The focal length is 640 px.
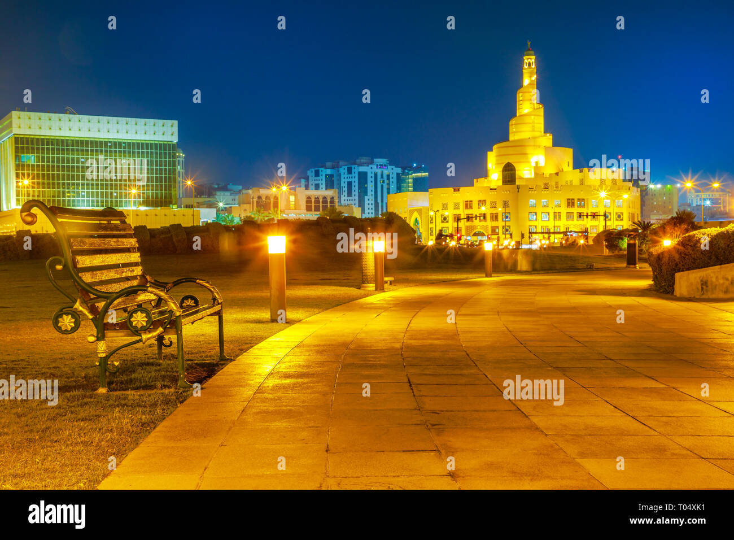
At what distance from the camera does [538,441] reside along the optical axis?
176 inches

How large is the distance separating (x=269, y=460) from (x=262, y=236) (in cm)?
4084

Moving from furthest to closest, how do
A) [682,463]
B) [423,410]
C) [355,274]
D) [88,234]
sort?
[355,274]
[88,234]
[423,410]
[682,463]

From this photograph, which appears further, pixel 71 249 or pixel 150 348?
pixel 150 348

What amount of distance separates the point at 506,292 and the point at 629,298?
144 inches

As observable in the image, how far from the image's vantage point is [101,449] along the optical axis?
4367mm

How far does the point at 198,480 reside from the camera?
12.3 feet

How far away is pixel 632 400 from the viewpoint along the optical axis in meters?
5.71

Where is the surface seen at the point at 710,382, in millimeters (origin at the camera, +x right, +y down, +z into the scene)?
(3473, 1140, 6488)

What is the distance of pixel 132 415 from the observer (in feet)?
17.2

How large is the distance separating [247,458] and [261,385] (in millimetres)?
2249

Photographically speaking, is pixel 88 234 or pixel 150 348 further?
pixel 150 348

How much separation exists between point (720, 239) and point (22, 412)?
53.5ft

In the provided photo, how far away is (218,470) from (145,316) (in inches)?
106

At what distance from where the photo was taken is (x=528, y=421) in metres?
5.04

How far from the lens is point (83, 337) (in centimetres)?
1023

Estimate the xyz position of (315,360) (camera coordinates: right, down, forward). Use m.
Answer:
(-0.62, 1.10, 7.80)

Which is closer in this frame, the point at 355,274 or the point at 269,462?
the point at 269,462

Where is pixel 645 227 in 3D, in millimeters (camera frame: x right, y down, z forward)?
(27202, -4115, 62688)

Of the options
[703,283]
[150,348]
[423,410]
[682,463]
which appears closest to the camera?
[682,463]

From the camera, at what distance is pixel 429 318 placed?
1233 centimetres

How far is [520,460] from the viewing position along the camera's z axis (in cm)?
407
